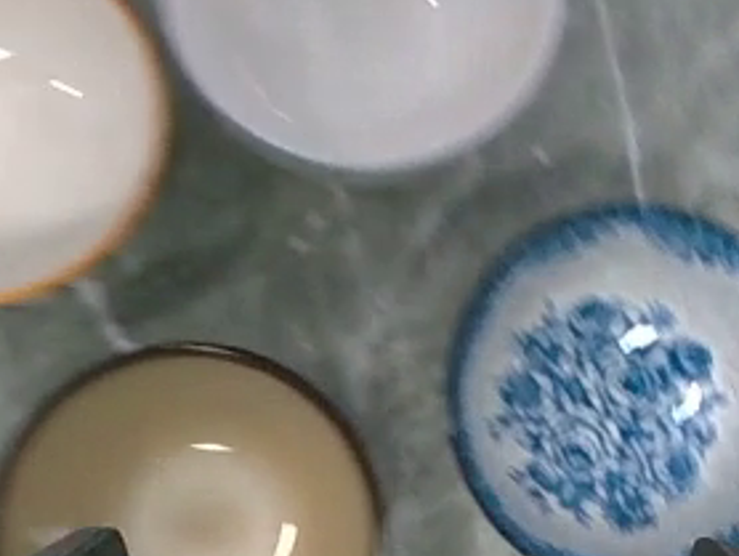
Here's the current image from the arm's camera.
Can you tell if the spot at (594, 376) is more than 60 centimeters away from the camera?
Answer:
nope
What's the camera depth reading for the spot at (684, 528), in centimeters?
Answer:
32.8 centimeters
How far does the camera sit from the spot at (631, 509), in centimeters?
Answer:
33.9 centimeters
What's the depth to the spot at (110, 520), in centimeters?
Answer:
32.9 centimeters
